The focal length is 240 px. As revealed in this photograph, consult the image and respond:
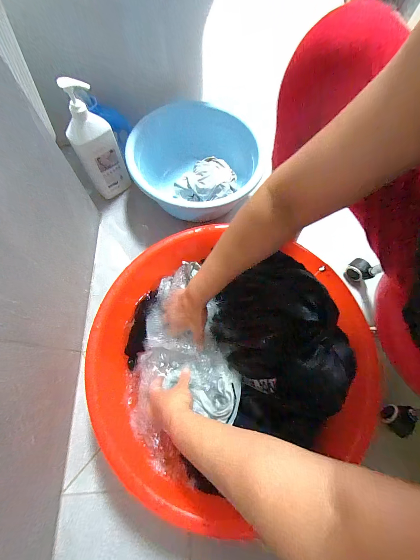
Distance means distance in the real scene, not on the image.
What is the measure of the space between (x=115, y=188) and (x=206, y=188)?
0.951 ft

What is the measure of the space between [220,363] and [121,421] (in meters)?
0.20

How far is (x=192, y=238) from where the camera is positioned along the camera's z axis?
0.52 meters

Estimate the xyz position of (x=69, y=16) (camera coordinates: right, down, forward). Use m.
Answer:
(-0.314, -0.590, 0.532)

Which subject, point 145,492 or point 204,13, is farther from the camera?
point 204,13

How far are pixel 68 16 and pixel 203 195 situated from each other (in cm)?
48.4

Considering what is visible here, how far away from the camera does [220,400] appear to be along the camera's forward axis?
43.4 centimetres

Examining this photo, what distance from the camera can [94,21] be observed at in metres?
0.57

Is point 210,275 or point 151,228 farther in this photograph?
point 151,228

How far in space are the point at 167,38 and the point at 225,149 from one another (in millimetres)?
333

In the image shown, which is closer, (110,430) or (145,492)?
(145,492)

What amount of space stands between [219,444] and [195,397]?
0.16m

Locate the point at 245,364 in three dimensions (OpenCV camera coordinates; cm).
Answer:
(6.7, 16.0, 45.3)

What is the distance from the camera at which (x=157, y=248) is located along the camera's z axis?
50.5 cm

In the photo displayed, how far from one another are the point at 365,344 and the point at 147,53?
0.97 m

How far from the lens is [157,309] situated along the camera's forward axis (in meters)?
0.51

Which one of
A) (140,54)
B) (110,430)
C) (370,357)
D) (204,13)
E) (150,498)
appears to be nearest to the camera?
(150,498)

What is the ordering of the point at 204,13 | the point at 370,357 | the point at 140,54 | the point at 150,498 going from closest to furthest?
the point at 150,498
the point at 370,357
the point at 204,13
the point at 140,54

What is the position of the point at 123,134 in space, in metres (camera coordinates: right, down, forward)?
(-0.253, -0.428, 0.701)

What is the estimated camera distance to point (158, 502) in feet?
1.13

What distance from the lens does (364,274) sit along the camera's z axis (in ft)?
2.04

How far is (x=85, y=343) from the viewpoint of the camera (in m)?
0.58

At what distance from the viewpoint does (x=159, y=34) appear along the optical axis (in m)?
0.65
